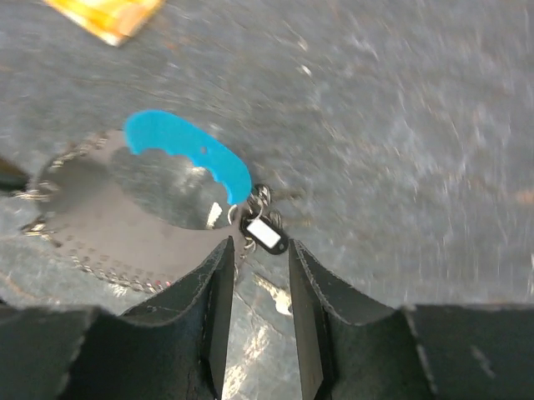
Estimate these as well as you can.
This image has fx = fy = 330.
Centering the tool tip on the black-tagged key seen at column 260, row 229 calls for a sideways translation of 2 mm left.
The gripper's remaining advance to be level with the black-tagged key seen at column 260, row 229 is 91 mm.
